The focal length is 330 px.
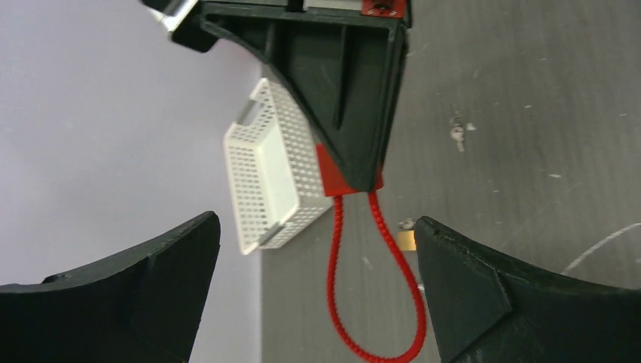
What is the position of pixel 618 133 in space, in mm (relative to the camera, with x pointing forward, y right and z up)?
(284, 263, 44)

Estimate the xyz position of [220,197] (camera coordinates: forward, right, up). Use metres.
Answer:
(0.739, -0.226, -0.030)

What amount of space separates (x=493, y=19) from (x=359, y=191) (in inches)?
13.48

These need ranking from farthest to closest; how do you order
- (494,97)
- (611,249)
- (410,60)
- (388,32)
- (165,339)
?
(410,60), (494,97), (611,249), (388,32), (165,339)

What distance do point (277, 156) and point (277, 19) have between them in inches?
22.56

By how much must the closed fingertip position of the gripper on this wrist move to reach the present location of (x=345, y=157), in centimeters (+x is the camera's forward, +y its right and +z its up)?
(1.8, 1.5, 3.1)

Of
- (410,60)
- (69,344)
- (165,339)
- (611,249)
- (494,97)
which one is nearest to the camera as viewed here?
(69,344)

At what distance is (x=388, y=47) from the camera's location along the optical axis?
0.473 ft

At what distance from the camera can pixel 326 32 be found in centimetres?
15.8

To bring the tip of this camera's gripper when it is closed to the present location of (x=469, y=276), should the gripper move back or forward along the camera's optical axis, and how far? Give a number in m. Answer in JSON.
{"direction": "back", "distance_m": 0.055}

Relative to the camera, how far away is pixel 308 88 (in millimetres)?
166

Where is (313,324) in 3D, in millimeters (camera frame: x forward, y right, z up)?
(576, -12, -248)

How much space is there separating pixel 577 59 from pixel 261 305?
0.682 meters

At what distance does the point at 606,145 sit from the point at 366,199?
0.294 m

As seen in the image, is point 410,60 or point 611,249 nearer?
point 611,249

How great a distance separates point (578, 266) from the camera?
0.296m

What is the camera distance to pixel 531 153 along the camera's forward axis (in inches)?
13.21

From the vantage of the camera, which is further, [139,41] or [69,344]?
[139,41]

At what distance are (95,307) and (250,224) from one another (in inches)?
24.29

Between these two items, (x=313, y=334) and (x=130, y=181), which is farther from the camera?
(x=130, y=181)

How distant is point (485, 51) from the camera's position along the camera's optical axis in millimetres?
384

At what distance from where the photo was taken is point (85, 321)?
0.064 metres

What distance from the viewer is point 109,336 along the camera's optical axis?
7.2cm

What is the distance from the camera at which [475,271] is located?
0.297 feet

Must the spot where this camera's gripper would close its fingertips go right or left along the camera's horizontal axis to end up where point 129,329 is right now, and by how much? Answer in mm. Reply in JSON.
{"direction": "left", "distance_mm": 44}

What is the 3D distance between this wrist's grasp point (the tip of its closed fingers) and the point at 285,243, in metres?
0.537
